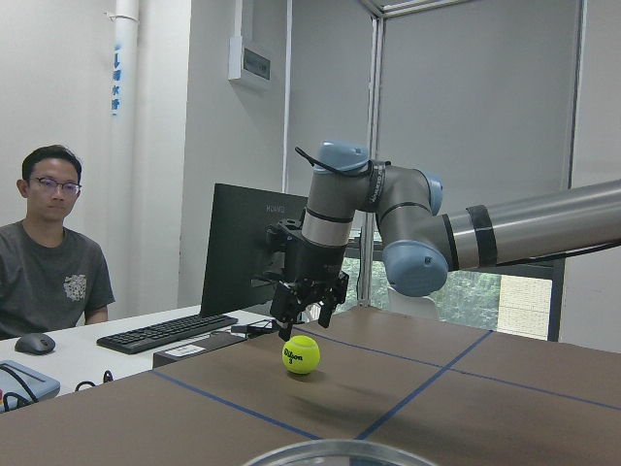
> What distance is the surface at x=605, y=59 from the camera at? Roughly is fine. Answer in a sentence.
The depth is 203 cm.
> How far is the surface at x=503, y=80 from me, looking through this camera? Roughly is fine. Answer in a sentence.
Its depth is about 239 cm.
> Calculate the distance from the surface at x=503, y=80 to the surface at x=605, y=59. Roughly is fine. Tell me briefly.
Estimated: 48 cm.
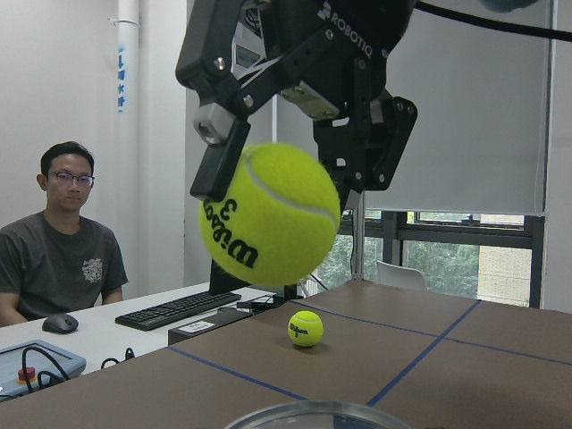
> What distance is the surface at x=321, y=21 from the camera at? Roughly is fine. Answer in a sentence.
The depth is 20 cm.
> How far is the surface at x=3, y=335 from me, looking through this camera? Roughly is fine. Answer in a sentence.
Its depth is about 110 cm.
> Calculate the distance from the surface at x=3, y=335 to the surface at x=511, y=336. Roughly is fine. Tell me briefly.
Estimated: 126 cm.
